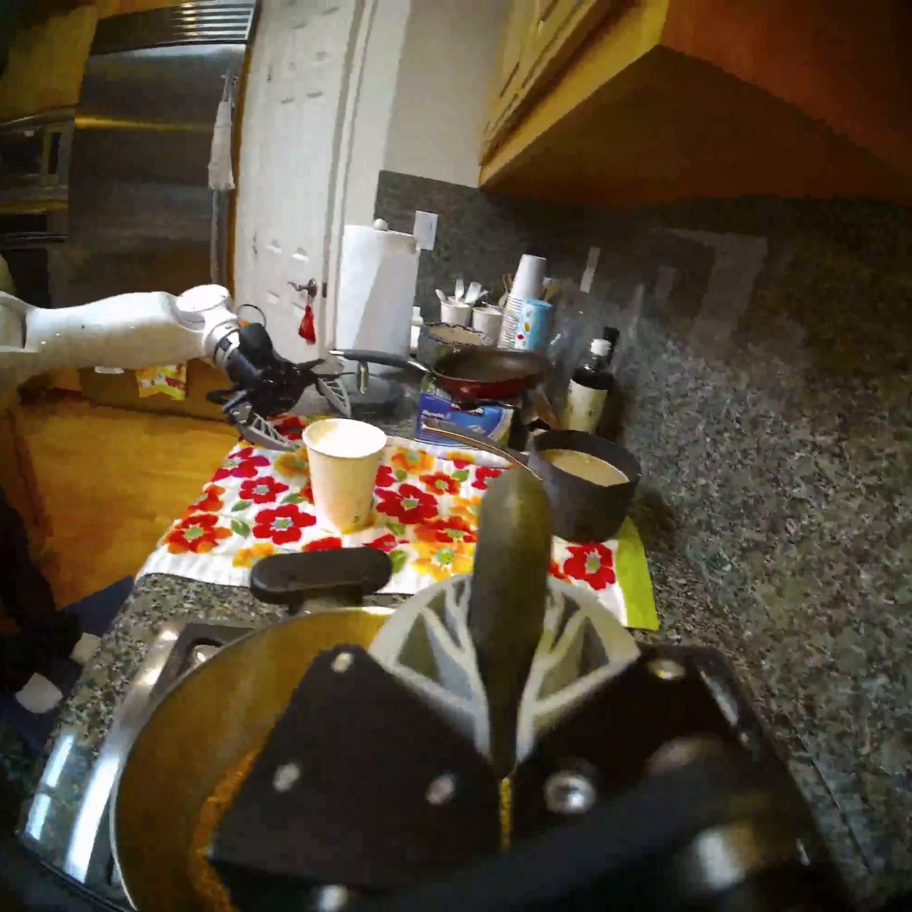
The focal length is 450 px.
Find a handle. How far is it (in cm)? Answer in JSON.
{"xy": [433, 425], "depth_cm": 55.7}
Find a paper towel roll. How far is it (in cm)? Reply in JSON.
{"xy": [380, 261], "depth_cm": 84.4}
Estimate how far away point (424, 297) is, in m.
1.488
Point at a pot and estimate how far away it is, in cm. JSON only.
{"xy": [589, 511], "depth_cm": 53.9}
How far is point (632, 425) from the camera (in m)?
0.792
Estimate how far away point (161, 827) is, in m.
0.148
